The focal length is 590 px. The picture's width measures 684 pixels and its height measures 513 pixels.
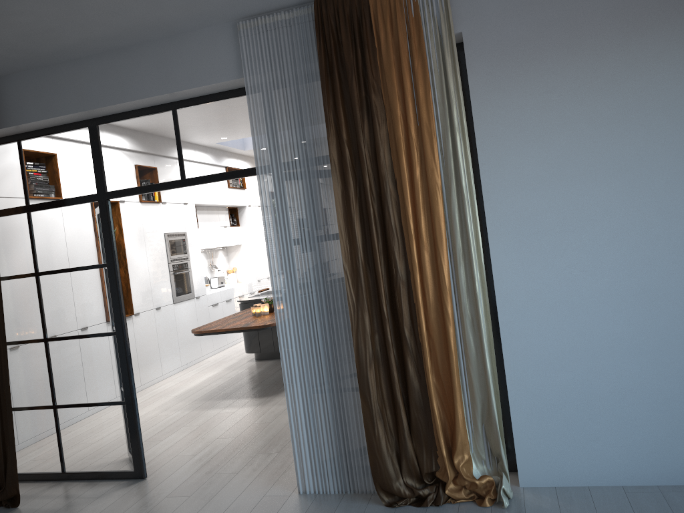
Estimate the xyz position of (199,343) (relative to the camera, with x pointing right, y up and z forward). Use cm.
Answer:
(-215, -154, 891)

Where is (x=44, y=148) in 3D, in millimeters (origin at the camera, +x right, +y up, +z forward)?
(-2267, 704, 4512)

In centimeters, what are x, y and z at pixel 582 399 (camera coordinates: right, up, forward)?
(137, -90, 339)

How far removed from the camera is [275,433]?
5056 mm

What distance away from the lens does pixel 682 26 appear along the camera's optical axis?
10.4 ft

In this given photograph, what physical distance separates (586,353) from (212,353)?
6907 millimetres

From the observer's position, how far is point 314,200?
145 inches

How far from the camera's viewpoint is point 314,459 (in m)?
3.77

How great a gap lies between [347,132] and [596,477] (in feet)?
8.06

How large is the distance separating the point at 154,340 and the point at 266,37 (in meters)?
5.23

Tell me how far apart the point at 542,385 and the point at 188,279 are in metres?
6.06

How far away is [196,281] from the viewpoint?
9.04m

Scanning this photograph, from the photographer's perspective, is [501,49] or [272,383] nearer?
[501,49]

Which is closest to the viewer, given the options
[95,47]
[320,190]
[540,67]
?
[540,67]

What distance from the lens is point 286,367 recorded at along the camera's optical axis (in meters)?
3.80

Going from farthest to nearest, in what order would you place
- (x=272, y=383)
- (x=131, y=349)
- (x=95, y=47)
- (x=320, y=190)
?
(x=131, y=349)
(x=272, y=383)
(x=95, y=47)
(x=320, y=190)

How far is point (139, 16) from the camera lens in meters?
3.57

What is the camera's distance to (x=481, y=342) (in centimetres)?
338

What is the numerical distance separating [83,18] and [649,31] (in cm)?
321

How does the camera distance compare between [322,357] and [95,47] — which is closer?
[322,357]

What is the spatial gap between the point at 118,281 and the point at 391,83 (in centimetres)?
246

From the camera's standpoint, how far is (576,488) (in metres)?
3.39

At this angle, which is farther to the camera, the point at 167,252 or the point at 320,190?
the point at 167,252
